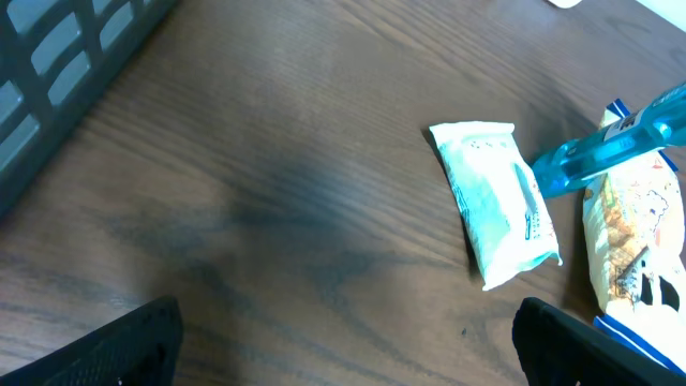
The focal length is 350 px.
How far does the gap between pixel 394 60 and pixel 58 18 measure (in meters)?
0.226

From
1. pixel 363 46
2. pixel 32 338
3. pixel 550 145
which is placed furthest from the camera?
pixel 550 145

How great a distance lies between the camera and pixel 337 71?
26.2 cm

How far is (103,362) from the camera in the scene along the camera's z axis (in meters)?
0.068

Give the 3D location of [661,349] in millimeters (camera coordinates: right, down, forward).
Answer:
(227, 111, 247)

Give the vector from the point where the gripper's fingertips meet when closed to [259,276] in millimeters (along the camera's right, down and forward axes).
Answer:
(-46, 12, 97)

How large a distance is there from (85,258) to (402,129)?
8.37 inches

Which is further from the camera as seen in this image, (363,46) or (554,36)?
(554,36)

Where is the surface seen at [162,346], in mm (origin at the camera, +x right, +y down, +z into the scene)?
(-47, 40, 89)

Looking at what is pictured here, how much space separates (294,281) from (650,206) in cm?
32.4

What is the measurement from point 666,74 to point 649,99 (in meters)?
0.089

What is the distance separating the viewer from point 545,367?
84 mm

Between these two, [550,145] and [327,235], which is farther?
[550,145]

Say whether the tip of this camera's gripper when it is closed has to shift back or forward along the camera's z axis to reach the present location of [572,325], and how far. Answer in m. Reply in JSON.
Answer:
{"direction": "back", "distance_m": 0.020}

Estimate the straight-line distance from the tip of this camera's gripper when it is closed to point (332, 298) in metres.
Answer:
0.112

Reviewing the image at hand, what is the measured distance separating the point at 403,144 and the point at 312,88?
0.079m

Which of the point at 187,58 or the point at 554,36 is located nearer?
the point at 187,58

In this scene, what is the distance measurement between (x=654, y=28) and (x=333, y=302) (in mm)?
658

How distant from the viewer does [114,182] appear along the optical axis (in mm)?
178

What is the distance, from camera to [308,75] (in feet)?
0.821

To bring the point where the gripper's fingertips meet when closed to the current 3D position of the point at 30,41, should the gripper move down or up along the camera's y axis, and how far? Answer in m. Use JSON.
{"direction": "up", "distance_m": 0.085}

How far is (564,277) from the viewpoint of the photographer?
28.1 centimetres

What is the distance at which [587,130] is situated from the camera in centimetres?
36.4

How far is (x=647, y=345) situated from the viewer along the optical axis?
0.239 m

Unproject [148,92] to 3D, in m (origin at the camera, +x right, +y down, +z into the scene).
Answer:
(-0.114, -0.059, 0.201)

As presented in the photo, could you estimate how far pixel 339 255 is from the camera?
21.4 cm

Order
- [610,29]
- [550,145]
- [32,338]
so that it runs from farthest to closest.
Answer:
1. [610,29]
2. [550,145]
3. [32,338]
